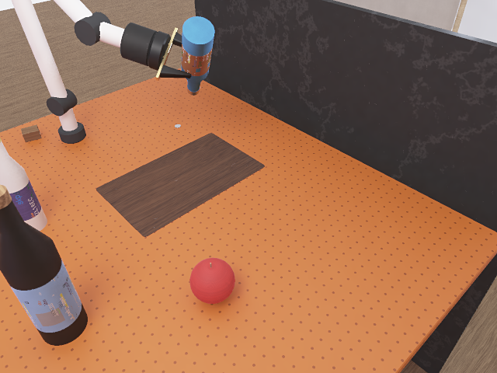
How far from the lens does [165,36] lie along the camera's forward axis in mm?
844

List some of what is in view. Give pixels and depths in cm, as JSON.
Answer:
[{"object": "bottle", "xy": [196, 50], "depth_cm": 78.3}]

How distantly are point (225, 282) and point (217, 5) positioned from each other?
1.004 metres

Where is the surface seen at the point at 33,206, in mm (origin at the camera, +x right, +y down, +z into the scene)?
(-443, 41, 848)

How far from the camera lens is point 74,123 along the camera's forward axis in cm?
112.5

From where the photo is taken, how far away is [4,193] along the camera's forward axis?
514 millimetres

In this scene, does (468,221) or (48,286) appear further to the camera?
(468,221)

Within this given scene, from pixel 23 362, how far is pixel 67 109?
652mm

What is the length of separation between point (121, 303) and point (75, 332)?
0.088 metres

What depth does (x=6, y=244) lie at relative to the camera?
1.800 feet

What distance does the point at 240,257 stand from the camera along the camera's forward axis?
820 millimetres

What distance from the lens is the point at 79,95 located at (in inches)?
116.74

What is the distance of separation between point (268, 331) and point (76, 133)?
766 millimetres

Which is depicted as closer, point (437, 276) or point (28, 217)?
point (437, 276)

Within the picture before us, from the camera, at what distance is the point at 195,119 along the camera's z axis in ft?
4.045

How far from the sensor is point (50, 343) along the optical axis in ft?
2.221

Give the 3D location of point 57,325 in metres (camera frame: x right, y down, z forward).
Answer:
(-0.301, 0.219, 0.648)

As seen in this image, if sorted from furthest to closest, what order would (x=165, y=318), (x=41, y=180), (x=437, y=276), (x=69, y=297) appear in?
1. (x=41, y=180)
2. (x=437, y=276)
3. (x=165, y=318)
4. (x=69, y=297)
